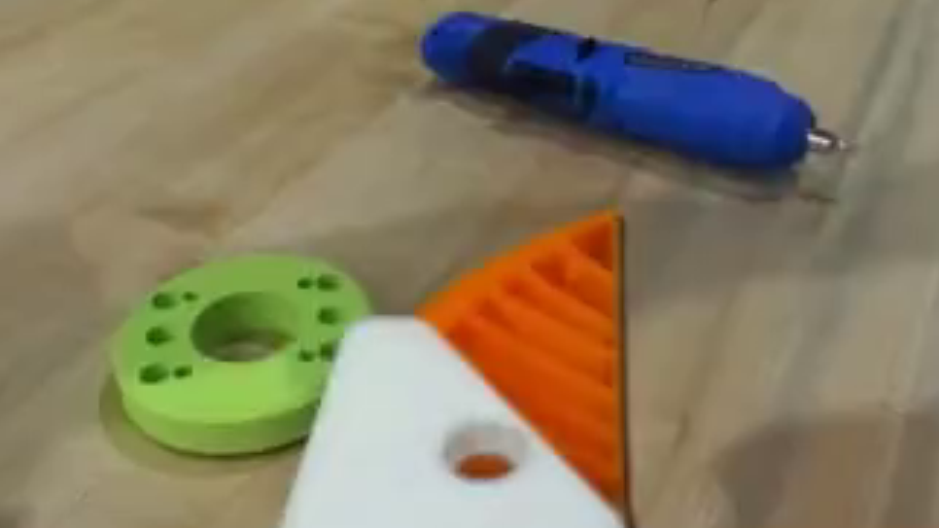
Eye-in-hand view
longest side of the screwdriver at (x=692, y=106) = 9 in
camera-to-screwdriver at (x=692, y=106) distance = 20 in
